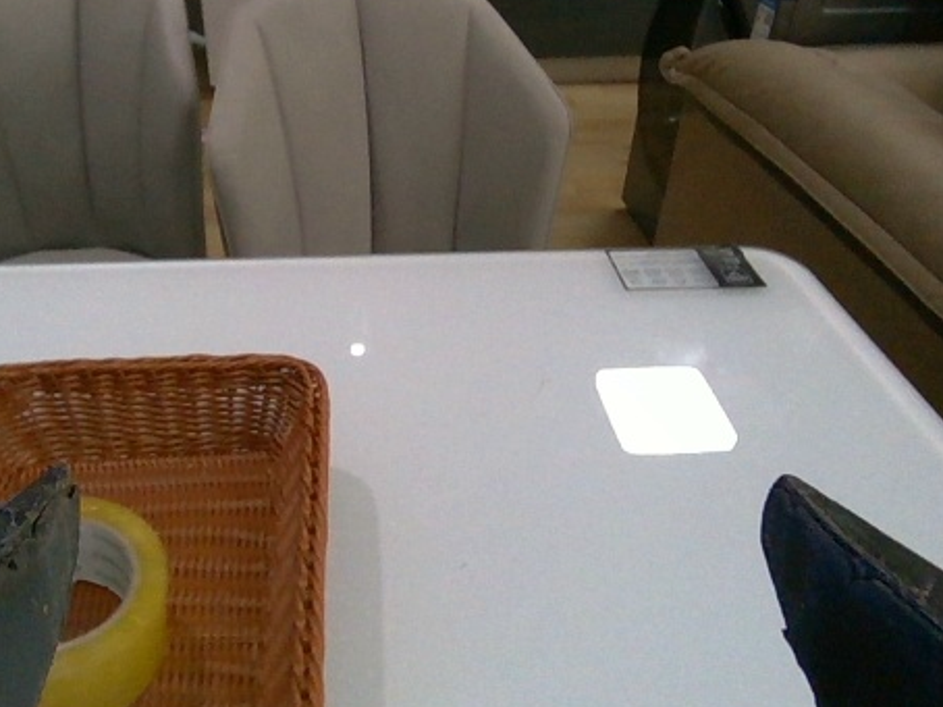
Where in the image do you see the tape, and how far from the camera (in cm)? Don't guess: give "not visible" if it isn't shown. Answer: column 102, row 643, 39 centimeters
